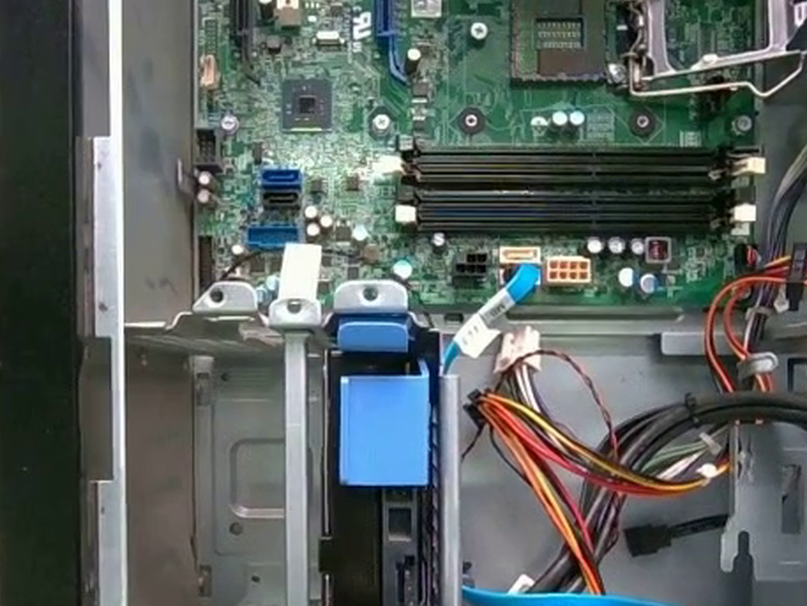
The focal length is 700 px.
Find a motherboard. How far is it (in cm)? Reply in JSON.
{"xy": [438, 124], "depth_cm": 30.6}
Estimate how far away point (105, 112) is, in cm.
15.5
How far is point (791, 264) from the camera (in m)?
0.271
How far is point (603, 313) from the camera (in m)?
0.313
